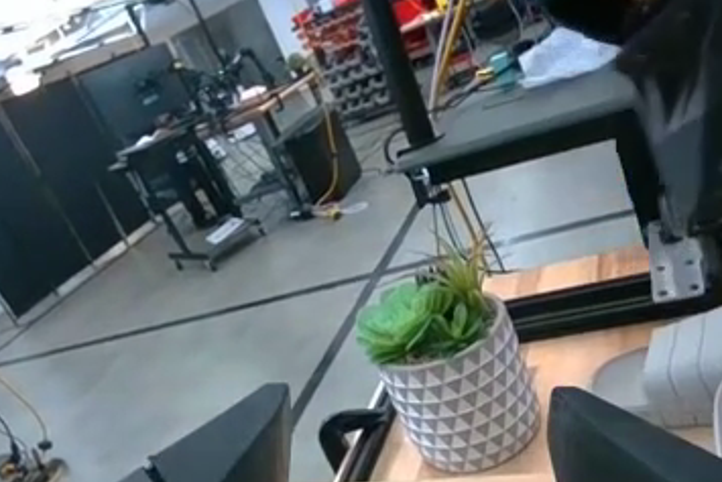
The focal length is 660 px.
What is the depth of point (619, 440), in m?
0.08
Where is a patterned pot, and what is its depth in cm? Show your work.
Location: (462, 395)
Edges: (402, 420), (525, 366)
Size in pixels = √((525 - 402)² + (420 - 366)²) = 134 px
Actual size ≈ 12.2 cm
Distance = focal length · actual size / size in pixels = 660 · 12.2 / 134 = 60.1 cm
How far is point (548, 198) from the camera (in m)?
3.28
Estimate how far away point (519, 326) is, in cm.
76.9
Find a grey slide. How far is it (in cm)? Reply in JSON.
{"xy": [662, 381], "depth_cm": 54.4}
